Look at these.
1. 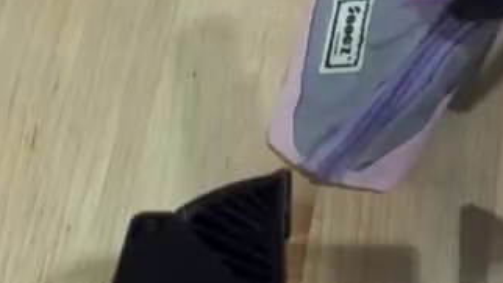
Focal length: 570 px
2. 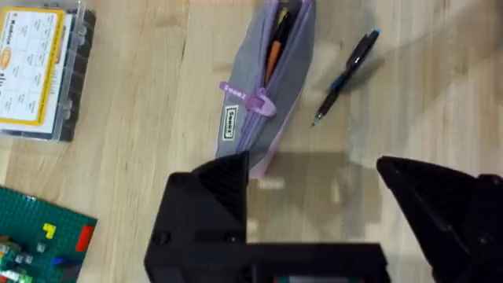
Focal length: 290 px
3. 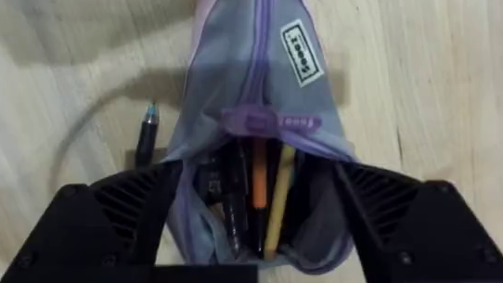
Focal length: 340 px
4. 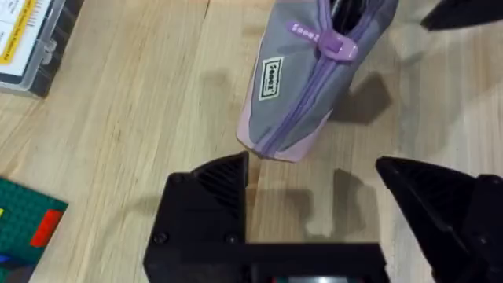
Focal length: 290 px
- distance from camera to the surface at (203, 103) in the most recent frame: 30.2 cm
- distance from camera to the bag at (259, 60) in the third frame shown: 20.8 cm
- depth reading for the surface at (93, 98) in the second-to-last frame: 25.0 cm
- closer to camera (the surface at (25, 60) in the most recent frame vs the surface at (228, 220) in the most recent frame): The surface at (228, 220) in the most recent frame
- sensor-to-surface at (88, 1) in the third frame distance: 23.6 cm
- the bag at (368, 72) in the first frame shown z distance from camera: 23.3 cm
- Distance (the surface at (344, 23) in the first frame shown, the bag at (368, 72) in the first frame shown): 3.1 cm
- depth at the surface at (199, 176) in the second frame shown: 15.2 cm
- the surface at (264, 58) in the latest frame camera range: 26.5 cm
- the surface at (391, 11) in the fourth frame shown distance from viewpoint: 24.5 cm
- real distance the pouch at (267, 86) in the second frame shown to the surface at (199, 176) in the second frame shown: 15.1 cm
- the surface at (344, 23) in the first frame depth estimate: 25.1 cm
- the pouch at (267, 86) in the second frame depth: 27.7 cm
